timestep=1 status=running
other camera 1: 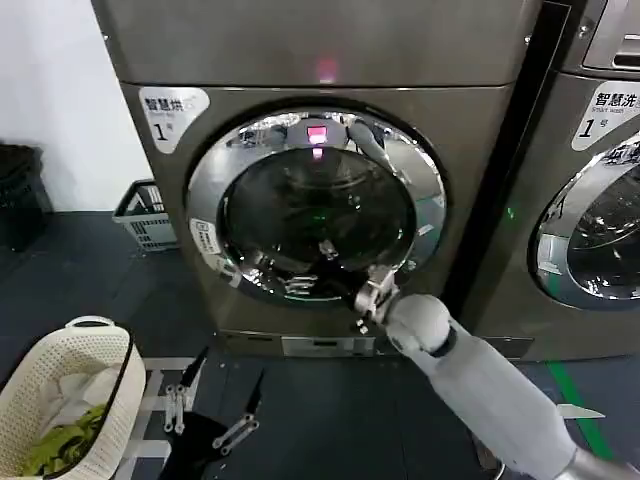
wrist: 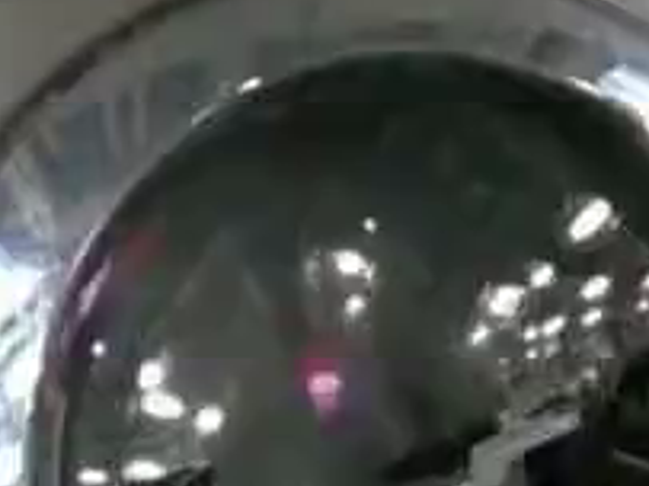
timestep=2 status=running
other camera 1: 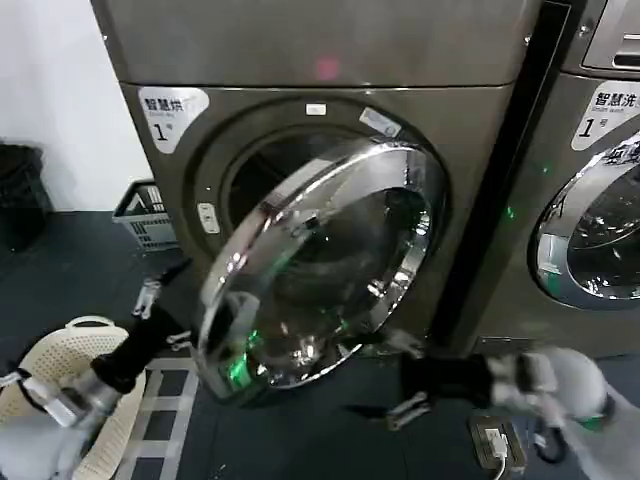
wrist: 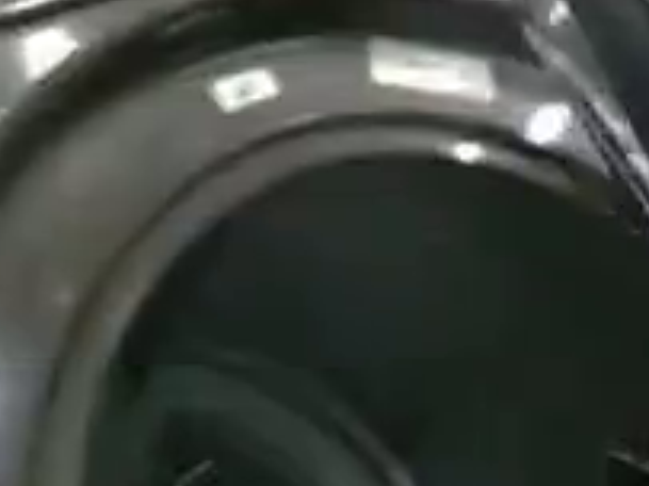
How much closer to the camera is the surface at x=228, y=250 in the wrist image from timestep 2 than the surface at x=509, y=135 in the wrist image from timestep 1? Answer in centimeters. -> 13.4 centimeters
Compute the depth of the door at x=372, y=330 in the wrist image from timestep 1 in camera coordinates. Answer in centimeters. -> 58.4 centimeters
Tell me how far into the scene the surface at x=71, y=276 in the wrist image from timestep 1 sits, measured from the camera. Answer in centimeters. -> 51.6 centimeters
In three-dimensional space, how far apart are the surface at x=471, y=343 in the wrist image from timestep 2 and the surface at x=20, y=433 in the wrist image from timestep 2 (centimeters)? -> 23.2 centimeters
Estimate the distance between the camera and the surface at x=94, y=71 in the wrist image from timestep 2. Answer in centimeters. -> 48.5 centimeters
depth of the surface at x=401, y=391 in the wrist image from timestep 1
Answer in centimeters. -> 57.6 centimeters
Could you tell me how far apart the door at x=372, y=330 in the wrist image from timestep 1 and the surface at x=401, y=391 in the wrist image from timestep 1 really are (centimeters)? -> 3.7 centimeters
